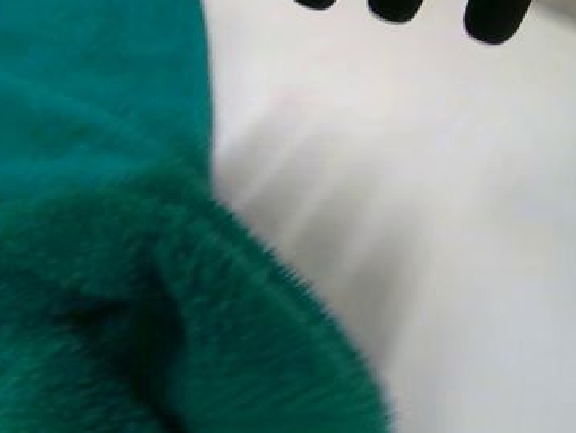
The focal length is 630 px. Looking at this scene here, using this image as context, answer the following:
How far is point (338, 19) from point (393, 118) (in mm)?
109

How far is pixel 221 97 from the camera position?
11.90 inches

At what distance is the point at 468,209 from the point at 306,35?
15.2 centimetres

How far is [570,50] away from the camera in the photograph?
494 millimetres

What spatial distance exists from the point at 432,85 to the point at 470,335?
0.604ft

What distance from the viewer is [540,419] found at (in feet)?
0.731

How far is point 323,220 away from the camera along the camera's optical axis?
0.258 meters

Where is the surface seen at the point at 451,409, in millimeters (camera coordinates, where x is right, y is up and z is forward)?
(52, -62, 214)

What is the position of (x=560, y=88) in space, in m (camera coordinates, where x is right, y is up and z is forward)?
(0.182, 0.086, 0.432)

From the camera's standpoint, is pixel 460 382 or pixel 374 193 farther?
pixel 374 193

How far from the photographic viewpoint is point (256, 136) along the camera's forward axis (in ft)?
0.949

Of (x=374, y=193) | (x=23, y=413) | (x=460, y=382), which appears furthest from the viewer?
(x=374, y=193)

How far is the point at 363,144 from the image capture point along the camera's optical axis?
30.9cm

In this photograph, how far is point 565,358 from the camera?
247mm

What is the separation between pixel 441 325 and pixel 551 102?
233 mm

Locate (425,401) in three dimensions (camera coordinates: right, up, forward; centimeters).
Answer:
(4.4, -5.9, 21.2)

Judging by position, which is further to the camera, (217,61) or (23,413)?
(217,61)

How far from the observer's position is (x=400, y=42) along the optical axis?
41.2 centimetres

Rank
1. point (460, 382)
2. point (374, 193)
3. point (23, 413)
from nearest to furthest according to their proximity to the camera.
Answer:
point (23, 413)
point (460, 382)
point (374, 193)

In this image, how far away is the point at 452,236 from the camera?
0.277 meters

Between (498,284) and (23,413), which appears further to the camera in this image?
(498,284)

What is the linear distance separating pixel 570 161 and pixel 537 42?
16.8 cm

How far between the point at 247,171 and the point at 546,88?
0.253m
